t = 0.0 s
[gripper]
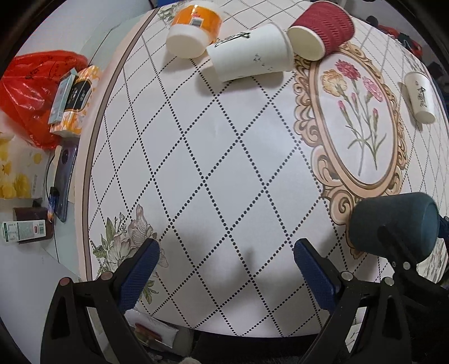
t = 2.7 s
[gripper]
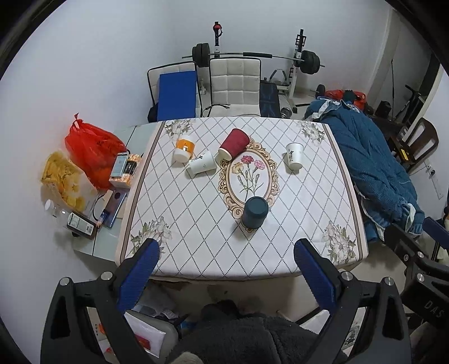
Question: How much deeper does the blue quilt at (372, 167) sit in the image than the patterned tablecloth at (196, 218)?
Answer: 17.6 in

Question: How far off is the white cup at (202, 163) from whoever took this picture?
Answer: 22.9 in

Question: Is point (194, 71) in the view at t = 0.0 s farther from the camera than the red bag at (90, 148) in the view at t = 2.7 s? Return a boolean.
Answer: False

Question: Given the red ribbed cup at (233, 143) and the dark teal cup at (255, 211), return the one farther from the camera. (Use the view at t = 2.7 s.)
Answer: The red ribbed cup

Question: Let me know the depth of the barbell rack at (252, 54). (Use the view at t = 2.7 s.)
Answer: 59.3 in

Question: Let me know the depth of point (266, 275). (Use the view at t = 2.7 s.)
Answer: 17.7 in

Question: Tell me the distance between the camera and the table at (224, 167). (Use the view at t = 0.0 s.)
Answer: 7.5 in

